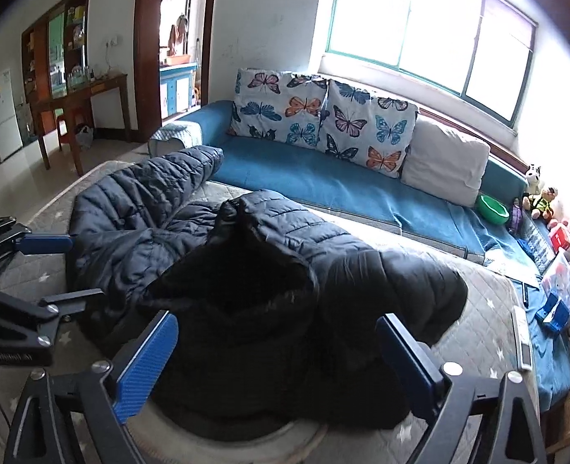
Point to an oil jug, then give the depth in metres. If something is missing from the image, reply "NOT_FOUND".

NOT_FOUND

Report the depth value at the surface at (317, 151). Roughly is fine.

about 1.5 m

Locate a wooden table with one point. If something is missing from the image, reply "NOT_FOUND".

(80, 99)

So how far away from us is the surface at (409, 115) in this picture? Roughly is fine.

about 1.3 m

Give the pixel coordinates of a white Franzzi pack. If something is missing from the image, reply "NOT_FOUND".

NOT_FOUND

